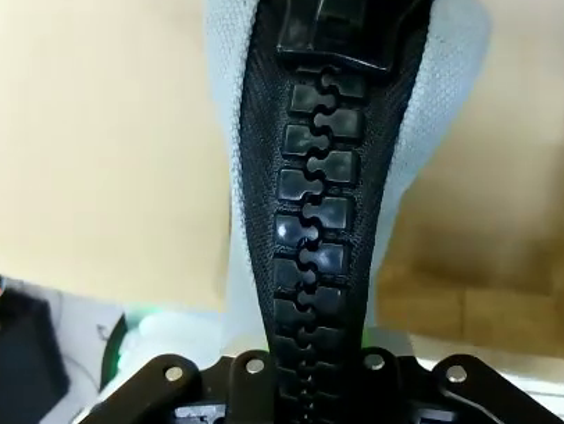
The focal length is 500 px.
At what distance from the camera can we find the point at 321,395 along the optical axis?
9.3cm

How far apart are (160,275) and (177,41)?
0.392 ft

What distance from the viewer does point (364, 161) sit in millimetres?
86

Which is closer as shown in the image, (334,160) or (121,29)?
(334,160)

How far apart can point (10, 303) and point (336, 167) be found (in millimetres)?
2120

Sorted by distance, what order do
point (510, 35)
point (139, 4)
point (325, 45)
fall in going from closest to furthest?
point (325, 45) → point (139, 4) → point (510, 35)

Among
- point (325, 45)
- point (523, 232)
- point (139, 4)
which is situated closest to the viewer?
point (325, 45)

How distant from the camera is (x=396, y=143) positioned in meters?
0.092

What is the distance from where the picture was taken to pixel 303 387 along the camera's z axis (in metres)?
0.094

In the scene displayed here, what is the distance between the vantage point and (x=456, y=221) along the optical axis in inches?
11.50

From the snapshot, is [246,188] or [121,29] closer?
[246,188]

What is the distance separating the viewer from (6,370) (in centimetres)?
166.2

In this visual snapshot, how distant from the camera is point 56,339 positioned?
6.534 ft

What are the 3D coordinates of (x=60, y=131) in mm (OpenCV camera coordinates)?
(-113, -40, 238)

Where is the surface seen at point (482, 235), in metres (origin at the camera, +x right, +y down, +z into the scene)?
(0.121, 0.015, 0.290)

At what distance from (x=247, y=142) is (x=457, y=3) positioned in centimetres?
5.1

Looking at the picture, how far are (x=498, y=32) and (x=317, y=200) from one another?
0.214 metres

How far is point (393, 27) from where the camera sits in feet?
0.284

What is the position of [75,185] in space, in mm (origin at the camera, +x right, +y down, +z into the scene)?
(-107, -13, 247)

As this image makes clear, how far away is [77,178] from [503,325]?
240mm

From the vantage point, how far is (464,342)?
0.781ft

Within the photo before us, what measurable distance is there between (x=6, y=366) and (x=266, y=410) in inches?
77.68

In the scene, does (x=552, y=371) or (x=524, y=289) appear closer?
(x=552, y=371)
